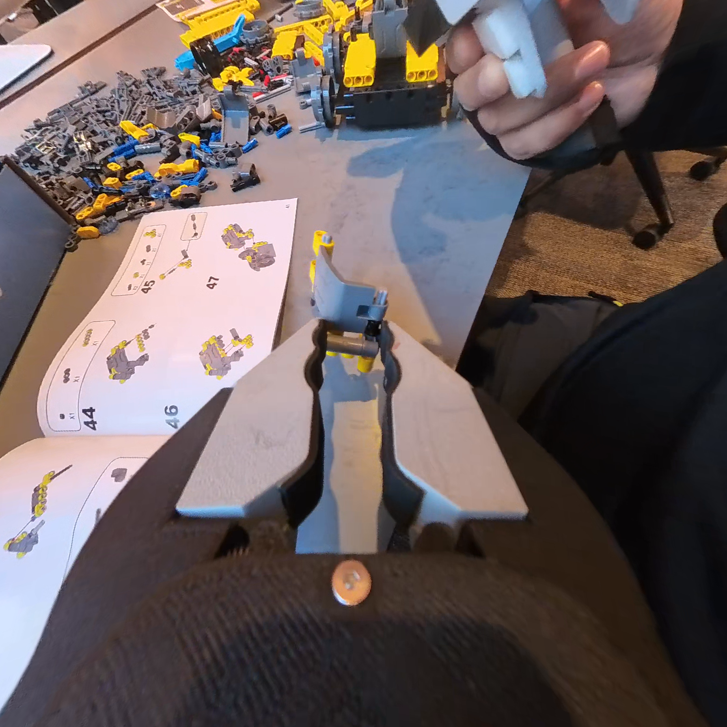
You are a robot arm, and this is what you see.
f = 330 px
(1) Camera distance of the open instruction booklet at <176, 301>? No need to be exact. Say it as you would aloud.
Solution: twenty centimetres
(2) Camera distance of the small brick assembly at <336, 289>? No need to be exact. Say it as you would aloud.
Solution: thirteen centimetres
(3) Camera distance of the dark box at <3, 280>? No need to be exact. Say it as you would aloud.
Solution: twenty centimetres
